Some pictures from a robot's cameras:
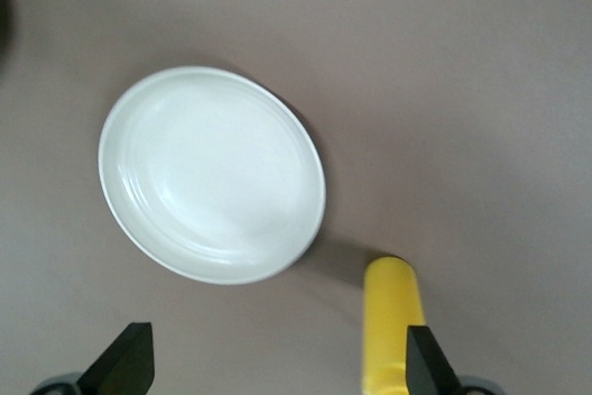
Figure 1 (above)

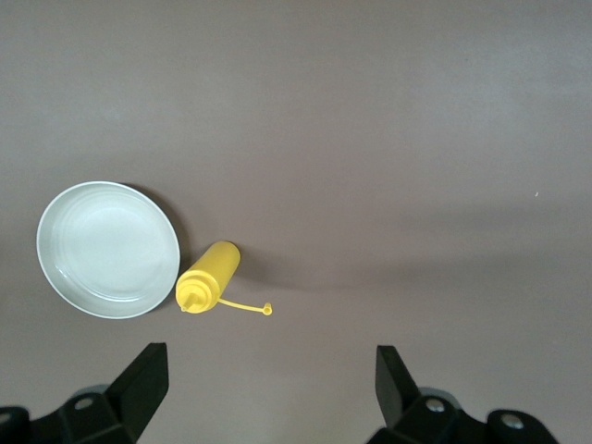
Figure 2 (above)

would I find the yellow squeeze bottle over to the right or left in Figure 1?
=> right
